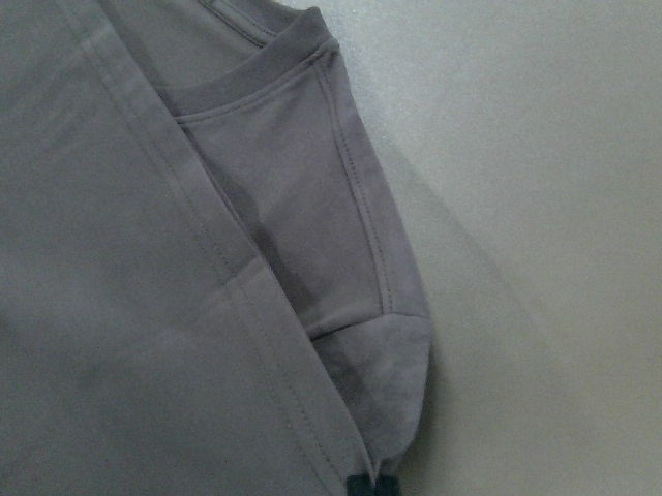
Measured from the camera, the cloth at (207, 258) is 23 cm away.
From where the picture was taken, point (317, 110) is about 24 cm away.
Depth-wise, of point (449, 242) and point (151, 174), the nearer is point (449, 242).
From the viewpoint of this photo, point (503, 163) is 22 cm away.
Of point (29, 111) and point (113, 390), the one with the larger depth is point (29, 111).
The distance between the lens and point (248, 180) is 24 cm.
